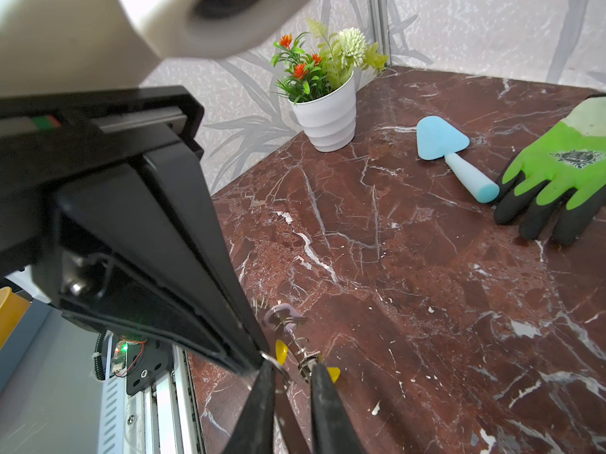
Operator: With 12 o'clock as straight ahead, which is closer to the direction of the green-and-black work glove for a viewer at the camera looking where it looks: 3 o'clock or 9 o'clock?
Robot: 3 o'clock
Operator: If the image is split into two equal columns numbered 0 and 1 from the right, which holds the green-and-black work glove, column 0 or column 1?
Robot: Column 0
